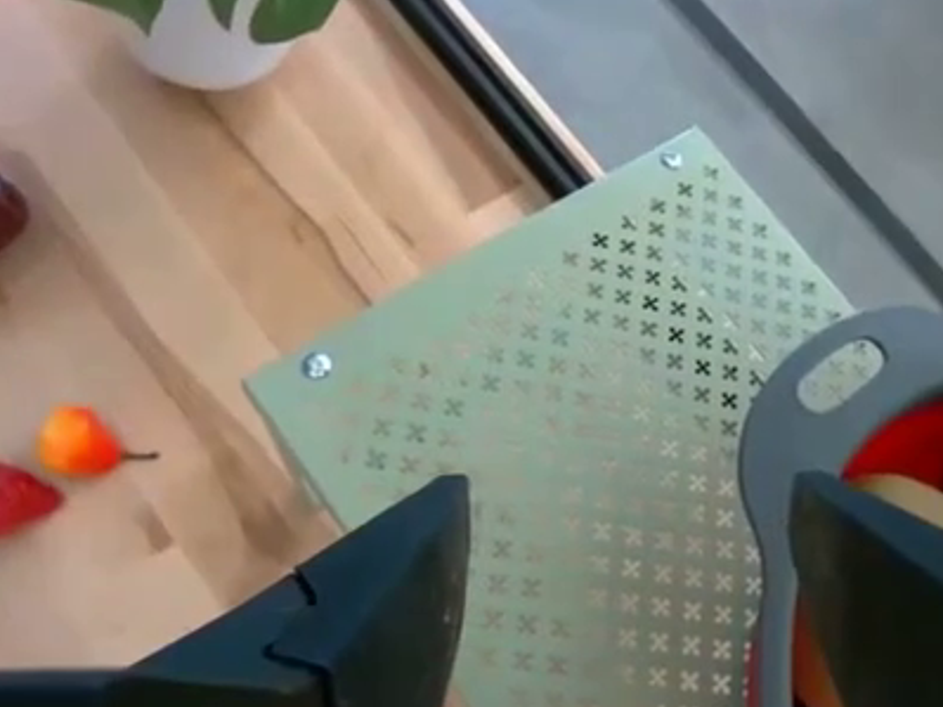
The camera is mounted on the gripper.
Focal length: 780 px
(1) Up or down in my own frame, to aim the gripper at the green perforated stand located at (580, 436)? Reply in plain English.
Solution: In gripper coordinates, pointing straight at the green perforated stand located at (580, 436) requires the gripper to move down.
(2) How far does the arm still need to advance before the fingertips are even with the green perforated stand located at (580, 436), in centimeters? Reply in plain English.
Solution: Along the gripper's pointing direction, the green perforated stand located at (580, 436) lies ahead of the fingertips by 15.4 centimeters.
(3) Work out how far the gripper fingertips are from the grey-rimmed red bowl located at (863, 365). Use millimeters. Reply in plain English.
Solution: The distance from the fingertips to the grey-rimmed red bowl located at (863, 365) is 134 millimeters.
